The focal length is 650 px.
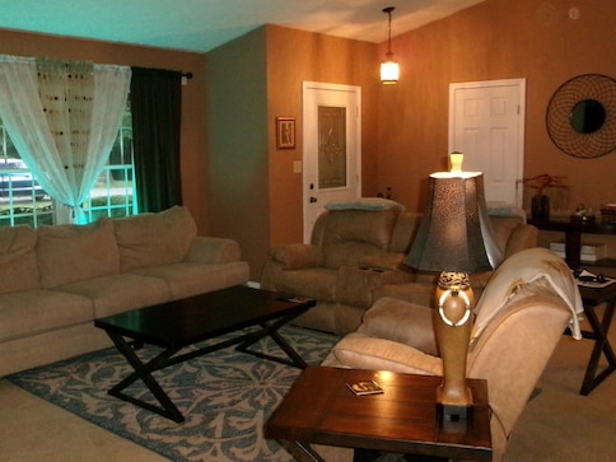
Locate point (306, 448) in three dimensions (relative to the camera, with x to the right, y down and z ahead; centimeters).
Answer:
(-1, 71, 213)

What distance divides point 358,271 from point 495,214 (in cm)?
106

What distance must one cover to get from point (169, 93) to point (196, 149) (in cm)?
66

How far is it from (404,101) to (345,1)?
1.94 metres

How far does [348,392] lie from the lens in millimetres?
2332

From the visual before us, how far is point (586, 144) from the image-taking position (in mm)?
6295

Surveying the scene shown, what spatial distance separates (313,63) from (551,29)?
2.33 m

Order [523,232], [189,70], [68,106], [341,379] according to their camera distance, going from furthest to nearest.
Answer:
[189,70]
[68,106]
[523,232]
[341,379]

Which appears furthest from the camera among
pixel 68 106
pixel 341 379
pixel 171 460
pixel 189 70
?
pixel 189 70

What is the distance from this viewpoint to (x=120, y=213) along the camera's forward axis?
6.04m

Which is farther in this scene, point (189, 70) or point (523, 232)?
point (189, 70)

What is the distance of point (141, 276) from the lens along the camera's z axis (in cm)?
485

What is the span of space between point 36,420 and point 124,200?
295 centimetres

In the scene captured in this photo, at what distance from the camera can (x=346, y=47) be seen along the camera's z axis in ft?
22.7

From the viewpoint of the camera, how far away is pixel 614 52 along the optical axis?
604 cm

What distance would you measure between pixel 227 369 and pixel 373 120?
4.19 metres

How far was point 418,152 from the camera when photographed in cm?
735

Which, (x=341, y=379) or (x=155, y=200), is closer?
(x=341, y=379)

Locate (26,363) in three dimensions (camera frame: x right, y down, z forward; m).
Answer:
(-1.74, 0.82, 3.95)

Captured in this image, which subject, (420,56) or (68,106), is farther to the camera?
(420,56)

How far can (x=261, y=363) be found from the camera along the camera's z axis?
4253mm

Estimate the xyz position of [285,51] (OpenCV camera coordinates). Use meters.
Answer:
(-0.21, -1.71, 6.14)

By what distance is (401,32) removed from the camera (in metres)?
7.25
